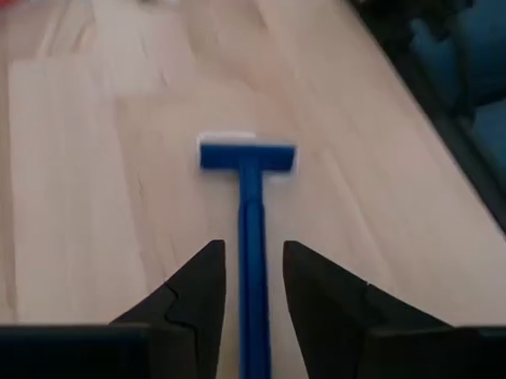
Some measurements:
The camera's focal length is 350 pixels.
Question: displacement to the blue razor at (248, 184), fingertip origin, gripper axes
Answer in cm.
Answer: left by 0.1, up by 1.3, forward by 3.5

